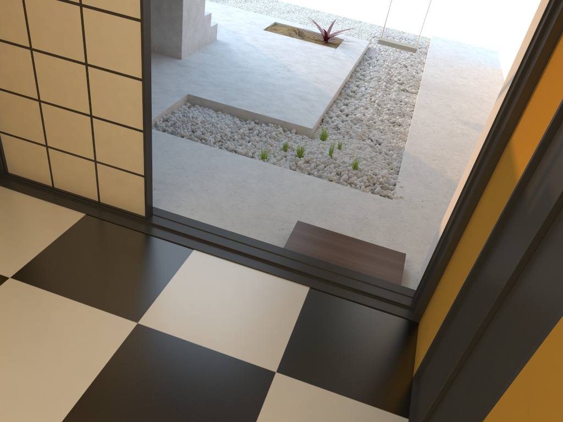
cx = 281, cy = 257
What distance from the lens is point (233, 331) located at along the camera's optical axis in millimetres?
2242

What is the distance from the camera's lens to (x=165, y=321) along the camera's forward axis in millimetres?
2224

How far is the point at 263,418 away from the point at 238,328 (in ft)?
1.55

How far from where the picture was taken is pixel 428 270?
2434 mm

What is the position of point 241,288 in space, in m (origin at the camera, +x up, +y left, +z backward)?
(-0.16, 0.20, -2.47)

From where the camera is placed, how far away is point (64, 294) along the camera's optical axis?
225 cm

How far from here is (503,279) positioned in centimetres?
146

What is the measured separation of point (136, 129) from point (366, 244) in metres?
1.48

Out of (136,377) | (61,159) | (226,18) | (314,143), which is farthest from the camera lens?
(226,18)

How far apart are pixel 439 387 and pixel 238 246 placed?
4.39ft

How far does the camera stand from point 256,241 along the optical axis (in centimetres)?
278

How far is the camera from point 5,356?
6.40 ft

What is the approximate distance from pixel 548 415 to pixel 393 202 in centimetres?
285

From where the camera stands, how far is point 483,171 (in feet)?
6.36

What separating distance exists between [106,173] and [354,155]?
2232 mm

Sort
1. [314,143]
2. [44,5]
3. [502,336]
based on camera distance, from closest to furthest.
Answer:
[502,336]
[44,5]
[314,143]

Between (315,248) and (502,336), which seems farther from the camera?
(315,248)

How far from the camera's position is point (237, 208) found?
325 cm

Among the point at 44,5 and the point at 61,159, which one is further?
the point at 61,159

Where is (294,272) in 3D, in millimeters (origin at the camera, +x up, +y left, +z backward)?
(-83, -73, -2623)

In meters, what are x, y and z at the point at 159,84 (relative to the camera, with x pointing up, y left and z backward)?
(1.60, 1.13, -4.50)

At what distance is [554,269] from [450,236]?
1085 millimetres
